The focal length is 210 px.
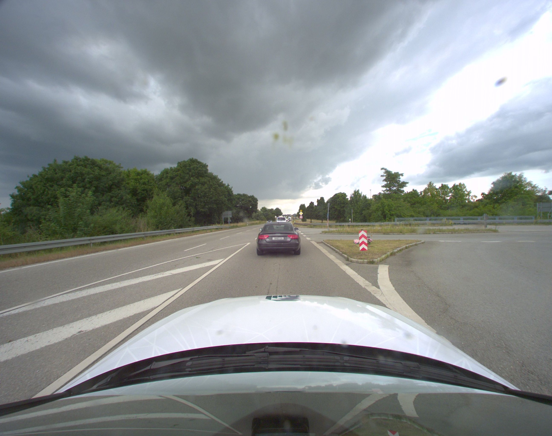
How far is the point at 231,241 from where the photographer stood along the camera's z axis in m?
14.3

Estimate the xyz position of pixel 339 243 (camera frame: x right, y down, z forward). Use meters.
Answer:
(3.25, 1.45, 11.23)

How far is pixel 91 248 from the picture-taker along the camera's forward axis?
10.4m

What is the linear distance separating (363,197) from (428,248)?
4205 cm

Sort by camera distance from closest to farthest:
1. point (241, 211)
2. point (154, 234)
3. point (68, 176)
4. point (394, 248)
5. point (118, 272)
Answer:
point (118, 272), point (394, 248), point (154, 234), point (68, 176), point (241, 211)

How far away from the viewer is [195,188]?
119 ft

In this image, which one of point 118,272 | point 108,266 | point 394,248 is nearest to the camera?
point 118,272

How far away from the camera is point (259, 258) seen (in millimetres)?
7914

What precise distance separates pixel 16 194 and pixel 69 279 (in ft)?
94.9

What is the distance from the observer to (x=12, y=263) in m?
7.12

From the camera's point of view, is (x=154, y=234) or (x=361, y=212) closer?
(x=154, y=234)

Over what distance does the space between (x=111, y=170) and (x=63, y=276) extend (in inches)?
1148

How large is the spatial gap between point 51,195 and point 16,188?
15.4 ft

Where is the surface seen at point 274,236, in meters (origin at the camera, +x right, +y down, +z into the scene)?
(-0.21, 0.76, 7.90)

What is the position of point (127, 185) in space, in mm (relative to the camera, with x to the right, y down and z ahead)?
(-25328, -5117, 34329)

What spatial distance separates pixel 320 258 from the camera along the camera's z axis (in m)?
7.72

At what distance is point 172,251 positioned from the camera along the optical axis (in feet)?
33.4

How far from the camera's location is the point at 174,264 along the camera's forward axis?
7019mm

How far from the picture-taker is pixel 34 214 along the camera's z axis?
71.1 feet

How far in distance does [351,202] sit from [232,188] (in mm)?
30214

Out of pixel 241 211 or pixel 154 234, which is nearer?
pixel 154 234

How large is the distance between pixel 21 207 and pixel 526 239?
45671 mm

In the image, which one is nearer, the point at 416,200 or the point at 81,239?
the point at 81,239
